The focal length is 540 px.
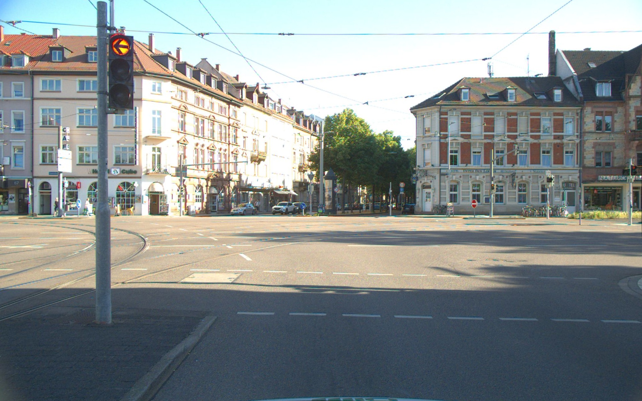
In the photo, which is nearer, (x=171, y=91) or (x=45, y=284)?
(x=45, y=284)

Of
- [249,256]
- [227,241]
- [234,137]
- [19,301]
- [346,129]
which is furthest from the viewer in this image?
[234,137]

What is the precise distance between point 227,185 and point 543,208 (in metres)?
39.9

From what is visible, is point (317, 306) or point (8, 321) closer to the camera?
point (8, 321)

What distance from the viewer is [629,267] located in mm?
12389

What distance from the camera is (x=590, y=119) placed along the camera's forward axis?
58.2 metres

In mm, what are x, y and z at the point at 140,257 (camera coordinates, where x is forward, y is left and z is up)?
(13126, 4518, -1389)

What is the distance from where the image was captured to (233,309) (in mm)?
7228

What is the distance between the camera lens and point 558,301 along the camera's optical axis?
27.0ft

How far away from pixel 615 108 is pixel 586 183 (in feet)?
27.6

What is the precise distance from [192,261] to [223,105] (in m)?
62.2

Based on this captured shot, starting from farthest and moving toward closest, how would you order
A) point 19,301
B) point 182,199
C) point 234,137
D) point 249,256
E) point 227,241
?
point 234,137 > point 182,199 > point 227,241 > point 249,256 > point 19,301

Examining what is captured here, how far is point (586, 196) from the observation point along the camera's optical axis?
2307 inches

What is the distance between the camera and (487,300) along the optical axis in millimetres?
8255

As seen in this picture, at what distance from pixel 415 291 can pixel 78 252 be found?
9.61 m

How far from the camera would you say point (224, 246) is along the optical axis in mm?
16008

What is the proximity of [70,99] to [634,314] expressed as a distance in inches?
2351

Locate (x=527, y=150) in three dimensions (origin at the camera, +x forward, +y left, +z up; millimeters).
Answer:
(58290, -21721, 4857)

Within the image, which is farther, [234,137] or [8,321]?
[234,137]

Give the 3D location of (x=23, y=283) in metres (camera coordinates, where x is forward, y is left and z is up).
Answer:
(9.06, 5.08, -1.38)

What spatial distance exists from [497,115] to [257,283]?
53.7 meters

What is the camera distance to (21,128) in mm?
57528

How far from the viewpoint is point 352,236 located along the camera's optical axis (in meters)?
19.8
